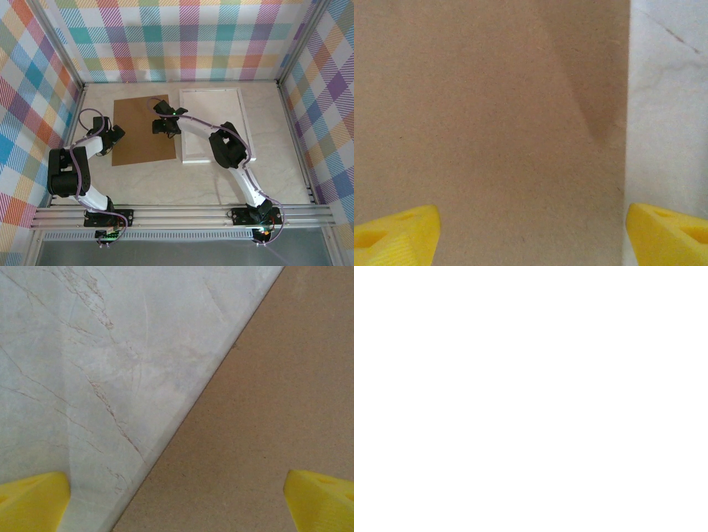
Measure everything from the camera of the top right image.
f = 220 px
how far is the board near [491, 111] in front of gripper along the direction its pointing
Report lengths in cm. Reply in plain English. To be level with the board near [491, 111], the gripper must still advance 4.5 cm.
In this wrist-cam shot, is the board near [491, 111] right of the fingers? no
